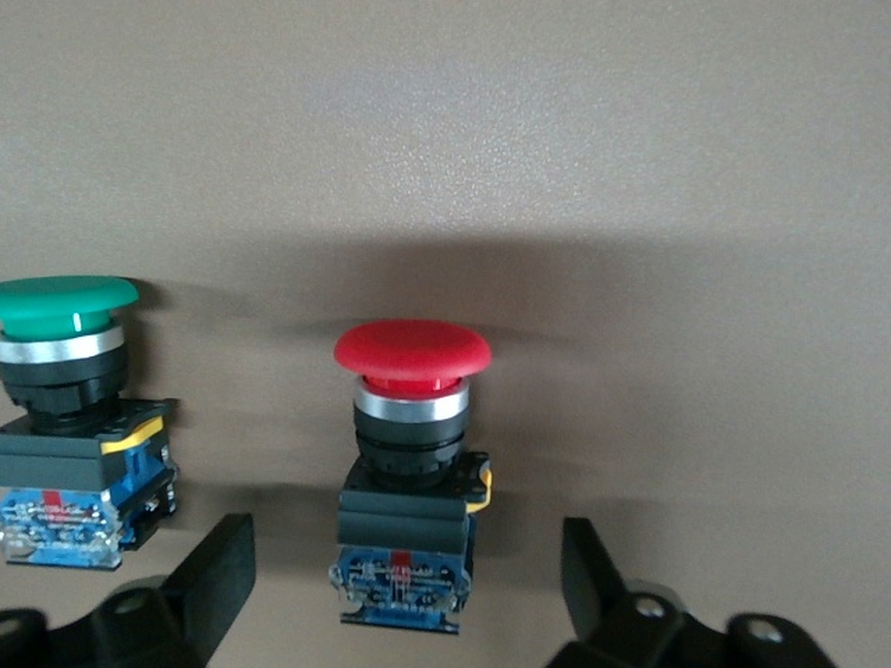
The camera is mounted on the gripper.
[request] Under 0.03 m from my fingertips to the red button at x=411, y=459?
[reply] nope
